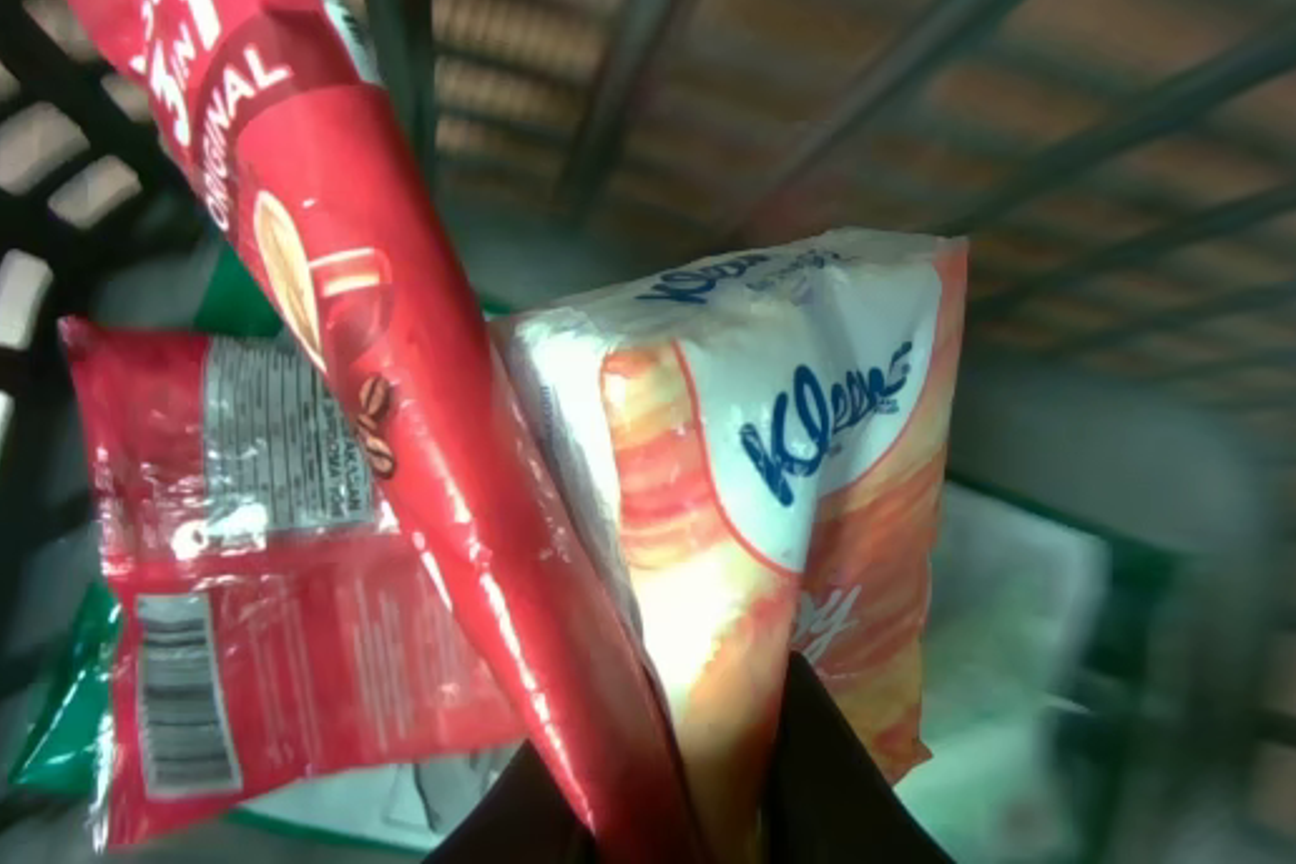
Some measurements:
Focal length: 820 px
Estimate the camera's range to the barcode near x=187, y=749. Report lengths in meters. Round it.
0.17 m
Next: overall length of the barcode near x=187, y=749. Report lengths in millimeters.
42 mm
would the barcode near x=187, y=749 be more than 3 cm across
no
